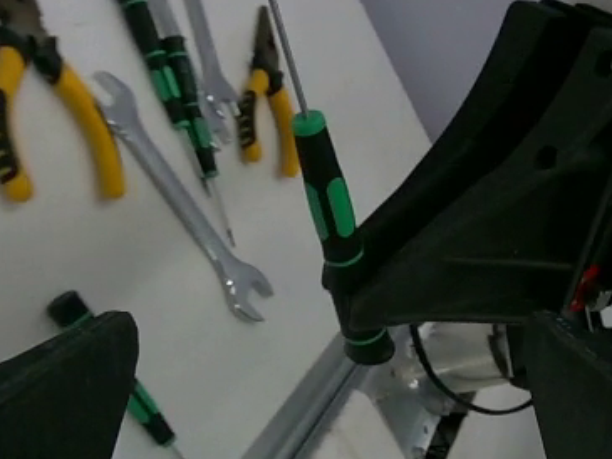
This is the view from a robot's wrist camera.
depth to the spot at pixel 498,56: 0.22 meters
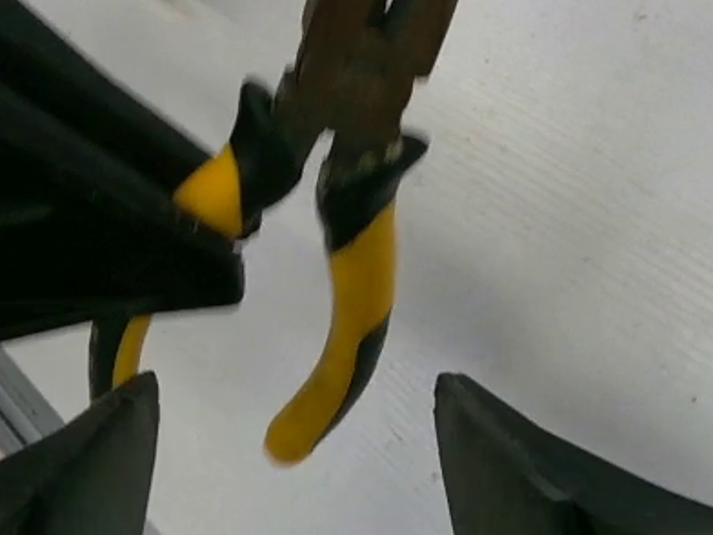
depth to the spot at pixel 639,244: 0.27 meters
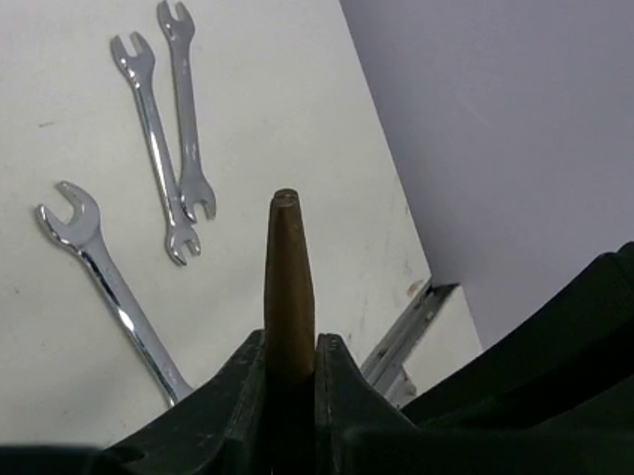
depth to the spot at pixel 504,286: 0.71 meters
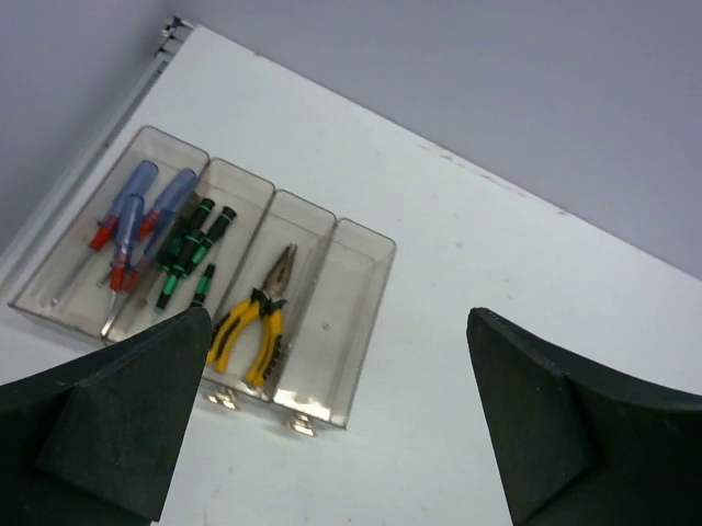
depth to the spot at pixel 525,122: 0.60 meters
